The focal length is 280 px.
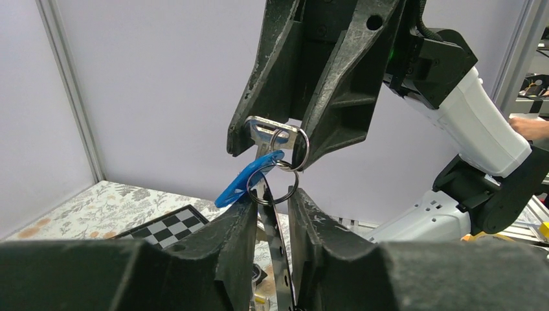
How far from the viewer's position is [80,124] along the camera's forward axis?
2.698 feet

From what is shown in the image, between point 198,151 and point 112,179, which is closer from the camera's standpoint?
point 198,151

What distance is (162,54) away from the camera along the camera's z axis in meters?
0.681

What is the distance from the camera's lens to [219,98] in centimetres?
68.8

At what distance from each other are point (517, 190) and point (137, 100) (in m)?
0.821

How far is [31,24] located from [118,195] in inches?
18.79

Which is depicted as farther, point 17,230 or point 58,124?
point 58,124

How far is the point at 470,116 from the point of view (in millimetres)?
302

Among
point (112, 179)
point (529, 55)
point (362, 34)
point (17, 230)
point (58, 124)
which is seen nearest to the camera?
point (362, 34)

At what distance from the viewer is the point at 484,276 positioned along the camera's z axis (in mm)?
31

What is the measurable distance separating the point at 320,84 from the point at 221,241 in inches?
3.12

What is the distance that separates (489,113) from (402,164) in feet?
1.094

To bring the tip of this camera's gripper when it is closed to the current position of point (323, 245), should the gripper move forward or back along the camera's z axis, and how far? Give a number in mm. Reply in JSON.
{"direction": "back", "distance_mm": 79}

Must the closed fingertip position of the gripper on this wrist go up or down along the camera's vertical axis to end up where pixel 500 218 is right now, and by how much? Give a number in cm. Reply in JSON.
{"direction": "down", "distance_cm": 6.2}

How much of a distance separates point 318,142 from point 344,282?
88 mm

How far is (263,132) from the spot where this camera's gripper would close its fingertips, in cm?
4.6

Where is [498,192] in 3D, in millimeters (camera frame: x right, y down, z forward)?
(285, 44, 353)

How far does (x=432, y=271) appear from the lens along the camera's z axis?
31 mm

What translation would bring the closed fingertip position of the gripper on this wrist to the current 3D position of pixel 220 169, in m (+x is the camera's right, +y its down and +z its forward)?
(-0.152, 0.012, 0.626)

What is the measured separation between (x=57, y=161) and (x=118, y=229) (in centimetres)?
29.7

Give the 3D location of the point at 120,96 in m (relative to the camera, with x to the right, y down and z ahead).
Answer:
(-0.429, -0.172, 0.765)

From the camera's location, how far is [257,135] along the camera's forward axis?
116 mm

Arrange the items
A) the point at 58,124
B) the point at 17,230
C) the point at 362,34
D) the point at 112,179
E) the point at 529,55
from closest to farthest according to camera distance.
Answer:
the point at 362,34, the point at 529,55, the point at 17,230, the point at 58,124, the point at 112,179

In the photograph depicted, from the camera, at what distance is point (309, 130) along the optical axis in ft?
0.373

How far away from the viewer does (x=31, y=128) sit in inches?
27.75

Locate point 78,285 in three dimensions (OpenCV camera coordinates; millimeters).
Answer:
(-22, 14, 30)
